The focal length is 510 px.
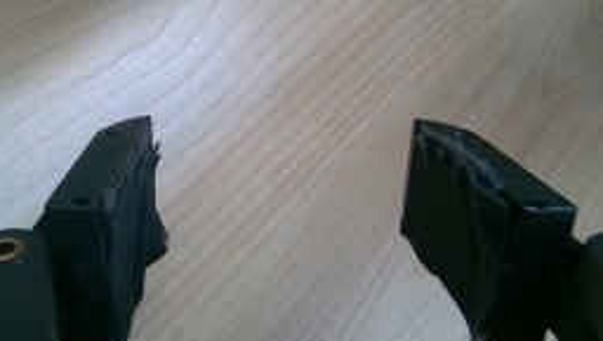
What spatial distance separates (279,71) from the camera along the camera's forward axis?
7.62 inches

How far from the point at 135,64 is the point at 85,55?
0.054 ft

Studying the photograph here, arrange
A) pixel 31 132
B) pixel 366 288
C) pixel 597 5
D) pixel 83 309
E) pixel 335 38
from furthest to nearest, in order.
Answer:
1. pixel 597 5
2. pixel 335 38
3. pixel 366 288
4. pixel 31 132
5. pixel 83 309

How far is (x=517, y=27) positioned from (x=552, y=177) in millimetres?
80

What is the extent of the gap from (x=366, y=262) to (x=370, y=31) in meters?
0.10

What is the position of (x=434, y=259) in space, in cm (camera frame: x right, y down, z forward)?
(2.4, 1.6, 9.7)

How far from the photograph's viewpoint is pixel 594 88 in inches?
11.43

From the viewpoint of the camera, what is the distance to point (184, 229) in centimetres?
15.8

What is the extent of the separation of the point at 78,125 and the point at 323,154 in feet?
0.29

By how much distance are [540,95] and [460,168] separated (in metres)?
0.20

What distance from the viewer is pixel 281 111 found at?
0.619ft

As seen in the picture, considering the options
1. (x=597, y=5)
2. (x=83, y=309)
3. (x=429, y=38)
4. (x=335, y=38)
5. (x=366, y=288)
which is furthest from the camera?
(x=597, y=5)

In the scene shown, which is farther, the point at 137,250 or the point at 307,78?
the point at 307,78

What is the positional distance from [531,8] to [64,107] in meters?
0.25

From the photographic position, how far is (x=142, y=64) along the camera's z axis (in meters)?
0.17

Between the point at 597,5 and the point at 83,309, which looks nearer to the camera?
the point at 83,309

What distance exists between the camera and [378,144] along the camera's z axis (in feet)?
0.68

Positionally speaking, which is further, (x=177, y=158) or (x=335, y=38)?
(x=335, y=38)

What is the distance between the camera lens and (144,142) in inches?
3.70

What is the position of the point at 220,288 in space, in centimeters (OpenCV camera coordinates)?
(-2.6, 3.7, 15.8)

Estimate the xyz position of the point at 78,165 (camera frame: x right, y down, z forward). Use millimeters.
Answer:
(-36, -1, 80)

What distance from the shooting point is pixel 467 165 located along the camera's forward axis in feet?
0.29

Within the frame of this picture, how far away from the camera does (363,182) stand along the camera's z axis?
7.79 inches
